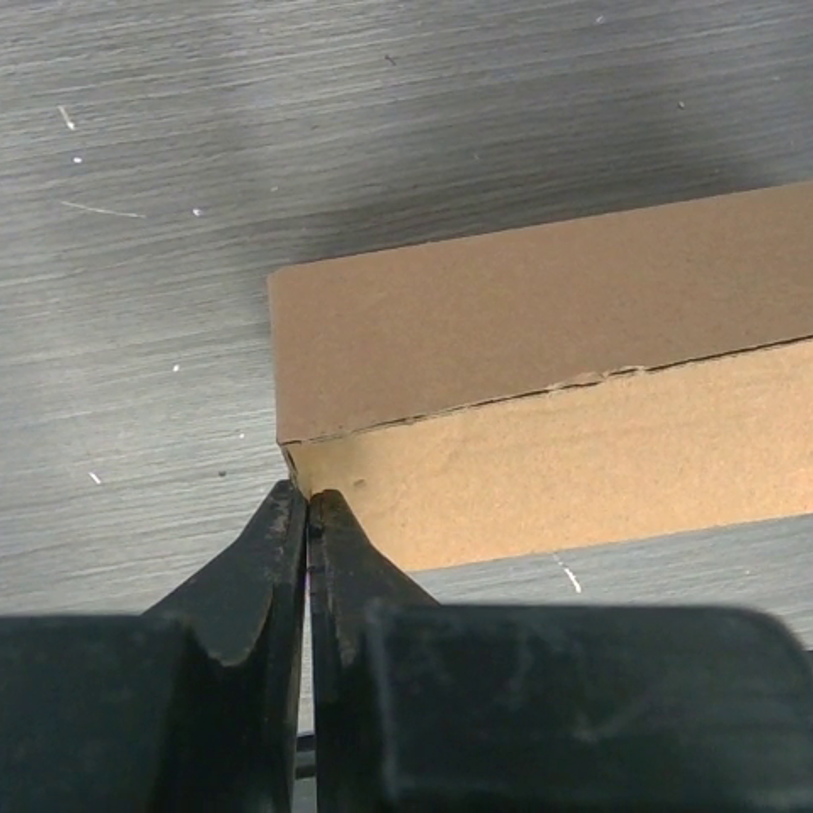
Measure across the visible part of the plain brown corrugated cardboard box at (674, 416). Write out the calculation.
Physical size: about 8.5 cm
Opposite edges: (643, 210), (691, 528)
Size in the image = sqrt((691 - 643)^2 + (528 - 210)^2) = 322 px
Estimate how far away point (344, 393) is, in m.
0.161
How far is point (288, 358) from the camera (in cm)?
17.2
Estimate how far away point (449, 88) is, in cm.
32.2
